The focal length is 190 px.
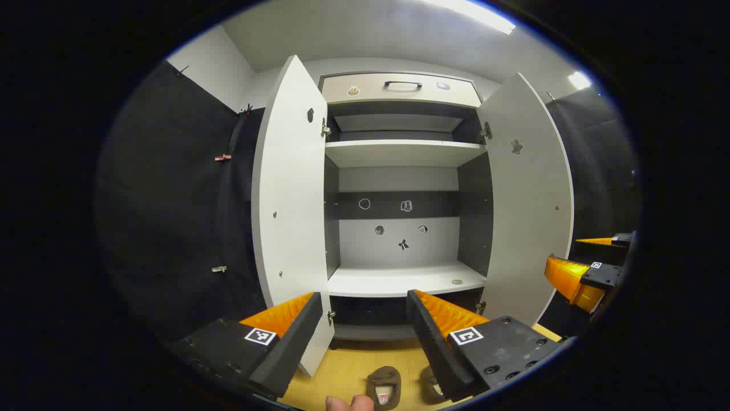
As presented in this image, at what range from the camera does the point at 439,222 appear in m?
0.708

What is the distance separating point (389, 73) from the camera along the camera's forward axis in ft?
1.510

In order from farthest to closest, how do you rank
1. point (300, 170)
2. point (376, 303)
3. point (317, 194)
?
point (376, 303) → point (317, 194) → point (300, 170)

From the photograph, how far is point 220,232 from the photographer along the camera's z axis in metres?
0.790

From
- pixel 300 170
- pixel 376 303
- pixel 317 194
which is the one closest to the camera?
pixel 300 170

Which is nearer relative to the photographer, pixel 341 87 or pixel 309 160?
pixel 309 160

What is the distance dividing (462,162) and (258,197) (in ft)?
2.178

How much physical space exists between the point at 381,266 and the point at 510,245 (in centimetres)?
47.7

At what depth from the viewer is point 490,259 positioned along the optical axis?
40.4cm

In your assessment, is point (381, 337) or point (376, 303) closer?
point (381, 337)

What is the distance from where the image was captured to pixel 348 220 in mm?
739

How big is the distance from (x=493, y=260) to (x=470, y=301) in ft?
0.701

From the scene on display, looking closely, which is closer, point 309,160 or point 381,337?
point 309,160

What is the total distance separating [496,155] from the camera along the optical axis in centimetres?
37.5

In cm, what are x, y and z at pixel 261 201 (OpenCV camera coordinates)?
(-13.1, -1.1, 20.4)

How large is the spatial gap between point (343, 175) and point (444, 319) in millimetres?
711

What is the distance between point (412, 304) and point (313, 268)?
30.2 centimetres

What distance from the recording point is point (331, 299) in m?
0.484

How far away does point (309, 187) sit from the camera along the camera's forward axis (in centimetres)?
37.5

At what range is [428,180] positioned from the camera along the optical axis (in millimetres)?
715

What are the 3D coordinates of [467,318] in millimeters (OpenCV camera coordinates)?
(65, 79, 81)

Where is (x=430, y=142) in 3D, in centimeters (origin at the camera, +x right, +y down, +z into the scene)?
(18.0, -20.5, 45.0)

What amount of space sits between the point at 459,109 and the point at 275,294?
717mm
